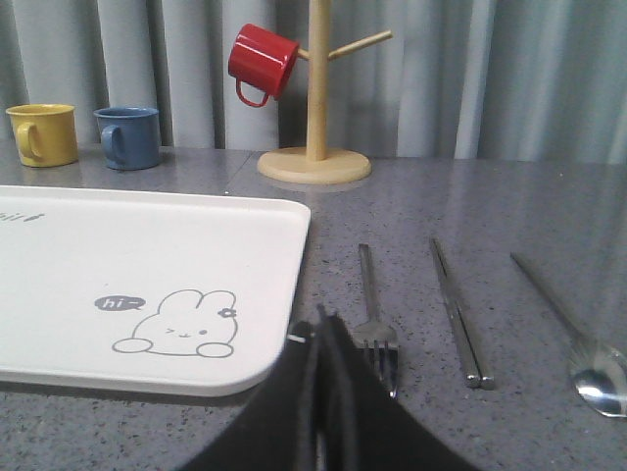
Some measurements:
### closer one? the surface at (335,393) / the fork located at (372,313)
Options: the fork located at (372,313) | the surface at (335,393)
the surface at (335,393)

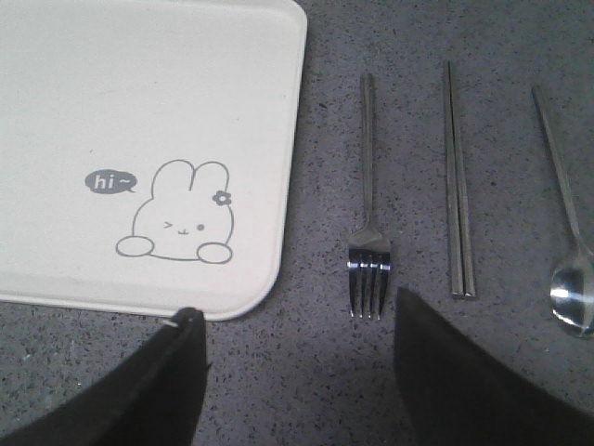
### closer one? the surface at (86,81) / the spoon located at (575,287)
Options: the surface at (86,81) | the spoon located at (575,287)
the spoon located at (575,287)

